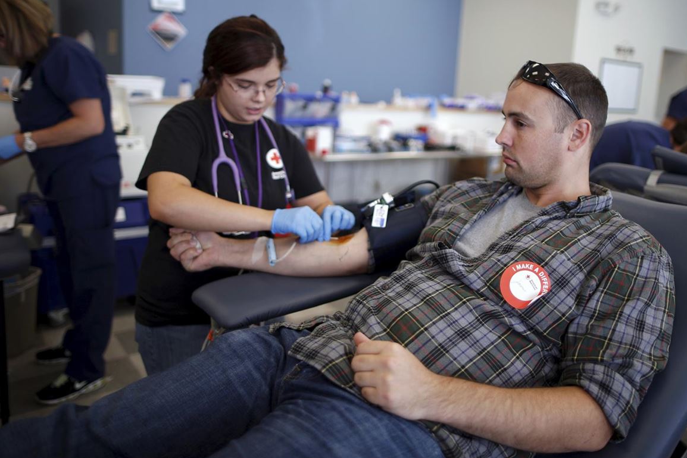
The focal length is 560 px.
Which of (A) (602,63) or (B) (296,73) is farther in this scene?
(A) (602,63)

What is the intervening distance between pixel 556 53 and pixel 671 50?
2.22 metres

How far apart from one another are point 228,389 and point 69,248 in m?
1.26

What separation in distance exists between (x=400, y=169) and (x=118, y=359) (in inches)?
119

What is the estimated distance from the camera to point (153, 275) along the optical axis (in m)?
1.39

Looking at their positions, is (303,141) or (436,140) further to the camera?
(436,140)

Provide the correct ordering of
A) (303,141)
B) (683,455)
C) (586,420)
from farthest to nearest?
1. (303,141)
2. (683,455)
3. (586,420)

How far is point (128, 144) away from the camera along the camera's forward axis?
2.80 meters

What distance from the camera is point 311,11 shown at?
4914 mm

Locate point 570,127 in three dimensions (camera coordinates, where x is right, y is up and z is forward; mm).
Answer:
(493, 221, 1216)

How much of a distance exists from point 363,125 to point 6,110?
2.31 metres

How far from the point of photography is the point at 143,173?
4.27ft

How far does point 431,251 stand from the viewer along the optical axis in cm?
129

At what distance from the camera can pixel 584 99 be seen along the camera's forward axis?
47.6 inches

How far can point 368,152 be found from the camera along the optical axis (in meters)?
3.97

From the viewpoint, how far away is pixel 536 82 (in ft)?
3.95

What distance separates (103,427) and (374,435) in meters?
0.43

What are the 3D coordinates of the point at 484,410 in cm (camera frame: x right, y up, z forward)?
(23, -30, 92)

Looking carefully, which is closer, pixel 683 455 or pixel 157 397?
pixel 157 397

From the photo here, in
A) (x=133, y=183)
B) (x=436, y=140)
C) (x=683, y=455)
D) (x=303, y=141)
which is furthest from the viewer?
(x=436, y=140)

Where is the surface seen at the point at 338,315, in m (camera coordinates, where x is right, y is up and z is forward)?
(-0.01, -0.19, 1.22)

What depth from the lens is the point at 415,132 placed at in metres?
4.42

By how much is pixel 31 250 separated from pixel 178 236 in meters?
1.48
